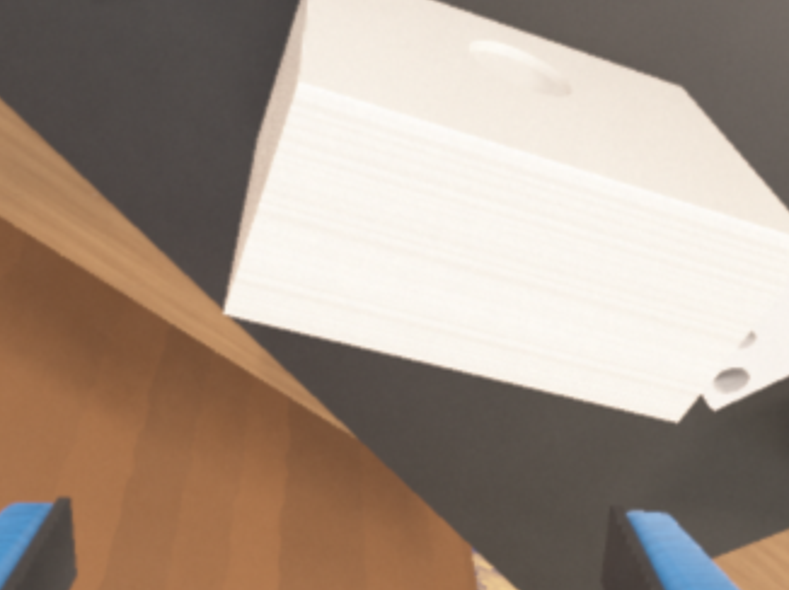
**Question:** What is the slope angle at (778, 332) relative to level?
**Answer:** about 0°

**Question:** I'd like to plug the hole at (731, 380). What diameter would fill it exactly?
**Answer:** about 1.7 cm

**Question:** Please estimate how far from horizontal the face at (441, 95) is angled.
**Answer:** about 90°

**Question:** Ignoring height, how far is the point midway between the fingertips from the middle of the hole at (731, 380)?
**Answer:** about 24.1 cm

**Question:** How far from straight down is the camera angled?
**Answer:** about 39°

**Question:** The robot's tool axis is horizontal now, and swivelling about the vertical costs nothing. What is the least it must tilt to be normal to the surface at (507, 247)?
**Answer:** about 90°

